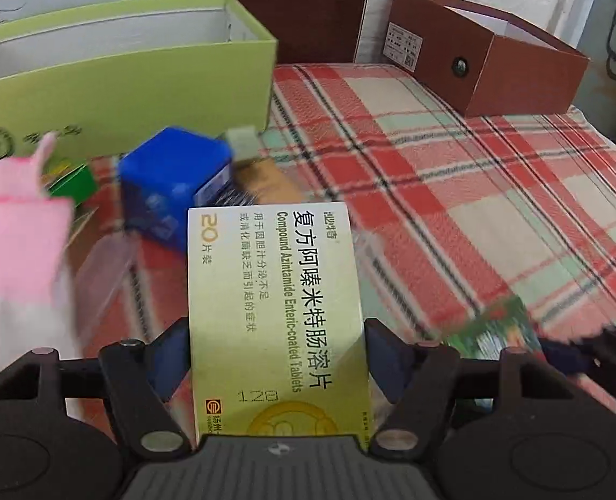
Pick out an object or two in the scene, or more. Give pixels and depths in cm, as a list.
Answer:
- open brown box [488, 53]: 36.0 cm
- open light-green box [112, 79]: 23.8 cm
- blue box [173, 182]: 20.7 cm
- yellow tablet box [273, 294]: 13.8 cm

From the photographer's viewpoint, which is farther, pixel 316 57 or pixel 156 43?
pixel 316 57

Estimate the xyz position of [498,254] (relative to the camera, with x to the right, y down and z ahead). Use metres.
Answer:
(0.154, 0.005, 0.296)

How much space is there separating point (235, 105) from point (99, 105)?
0.357 ft

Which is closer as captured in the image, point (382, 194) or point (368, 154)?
point (382, 194)

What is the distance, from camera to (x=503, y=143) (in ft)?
1.35

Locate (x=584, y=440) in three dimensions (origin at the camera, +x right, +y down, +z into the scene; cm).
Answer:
(5.0, 3.5, 5.3)

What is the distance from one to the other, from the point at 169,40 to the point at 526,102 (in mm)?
458

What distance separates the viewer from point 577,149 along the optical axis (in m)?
0.46

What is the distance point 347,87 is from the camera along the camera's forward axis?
418mm

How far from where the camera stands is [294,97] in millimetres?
386

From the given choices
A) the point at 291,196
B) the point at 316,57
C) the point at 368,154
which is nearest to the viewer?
the point at 291,196

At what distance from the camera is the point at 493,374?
85 mm

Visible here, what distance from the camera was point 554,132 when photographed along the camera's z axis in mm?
474

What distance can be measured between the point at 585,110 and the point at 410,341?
3.419ft

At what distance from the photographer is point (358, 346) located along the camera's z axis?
0.439ft

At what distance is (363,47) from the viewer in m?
0.51

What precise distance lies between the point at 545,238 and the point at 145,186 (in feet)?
1.08
